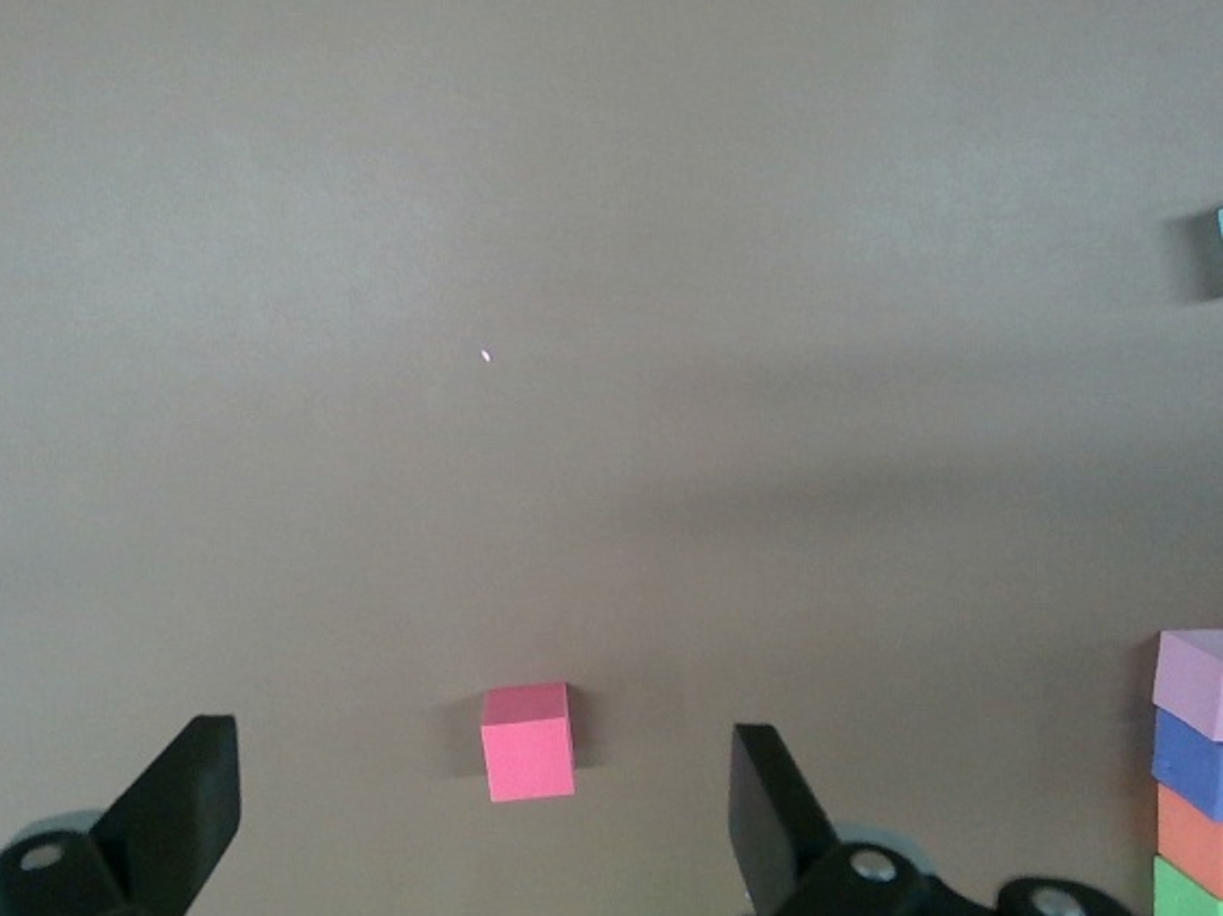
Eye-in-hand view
Suppose someone exchanges the positions of the green block near x=1187, y=910 and the pink block near x=528, y=752; where would the green block near x=1187, y=910 sit relative to the pink block near x=528, y=752 in the photo, left or right?
left
If a sideways scanning beam hits the orange block near x=1187, y=839 after the pink block near x=528, y=752, is it travelling toward the right or left?
right
If this image were a map with north pointing up, which of the green block near x=1187, y=910 or the pink block near x=528, y=752 would lie further north?
the pink block
